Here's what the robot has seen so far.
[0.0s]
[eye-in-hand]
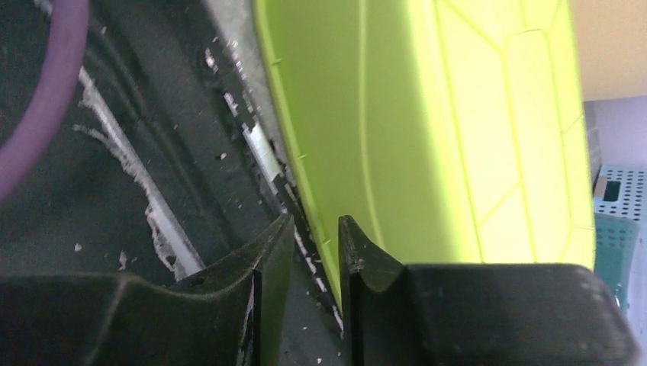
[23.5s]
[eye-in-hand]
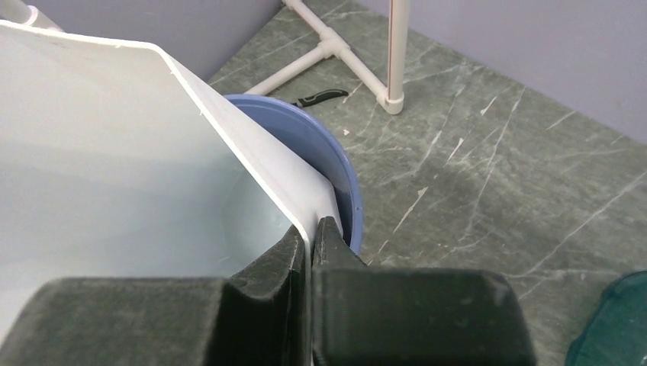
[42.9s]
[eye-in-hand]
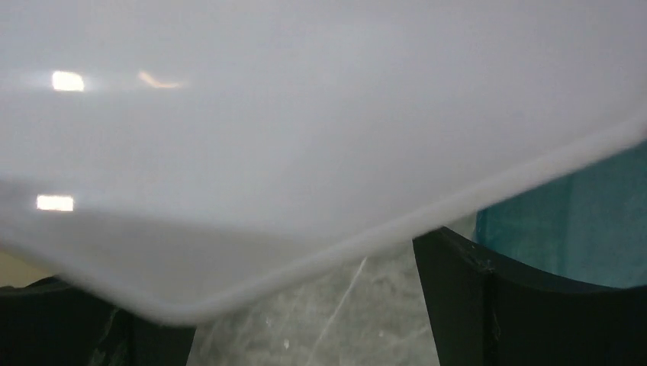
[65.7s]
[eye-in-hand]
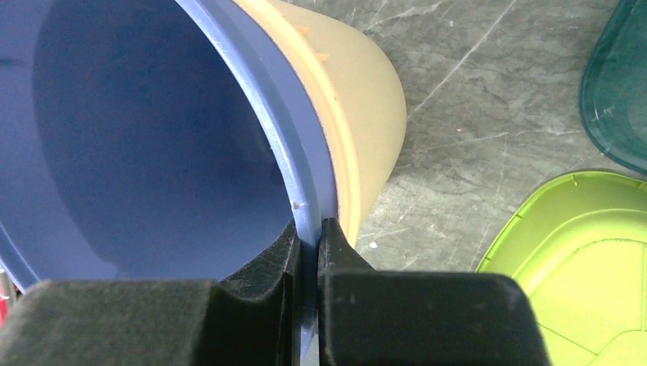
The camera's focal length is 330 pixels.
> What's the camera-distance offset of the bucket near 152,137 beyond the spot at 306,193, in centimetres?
Approximately 15.5 centimeters
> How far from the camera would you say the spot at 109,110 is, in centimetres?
Approximately 24.2 centimeters
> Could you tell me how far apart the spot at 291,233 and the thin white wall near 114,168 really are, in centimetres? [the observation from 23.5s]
Approximately 16.0 centimeters
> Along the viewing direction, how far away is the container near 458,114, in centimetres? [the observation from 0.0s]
Approximately 14.5 centimeters
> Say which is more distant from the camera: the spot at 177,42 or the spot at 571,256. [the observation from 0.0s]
The spot at 571,256
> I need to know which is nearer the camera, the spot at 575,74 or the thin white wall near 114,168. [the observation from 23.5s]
The thin white wall near 114,168
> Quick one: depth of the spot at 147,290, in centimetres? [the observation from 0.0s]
Approximately 3.8 centimeters
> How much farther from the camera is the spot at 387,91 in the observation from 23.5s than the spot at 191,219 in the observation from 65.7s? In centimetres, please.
29.2 centimeters
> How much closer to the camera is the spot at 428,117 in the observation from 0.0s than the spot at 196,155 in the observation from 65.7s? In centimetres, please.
14.1 centimeters
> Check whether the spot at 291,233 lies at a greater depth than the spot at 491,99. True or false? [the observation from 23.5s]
False
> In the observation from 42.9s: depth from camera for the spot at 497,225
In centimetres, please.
Approximately 30.5 centimeters
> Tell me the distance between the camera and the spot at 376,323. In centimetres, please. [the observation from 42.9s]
Approximately 32.7 centimeters
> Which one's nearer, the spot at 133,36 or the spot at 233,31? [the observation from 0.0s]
The spot at 133,36
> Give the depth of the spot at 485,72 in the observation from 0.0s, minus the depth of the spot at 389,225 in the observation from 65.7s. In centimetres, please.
-25.7 centimeters
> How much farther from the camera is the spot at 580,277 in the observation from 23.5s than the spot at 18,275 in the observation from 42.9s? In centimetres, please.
17.8 centimeters
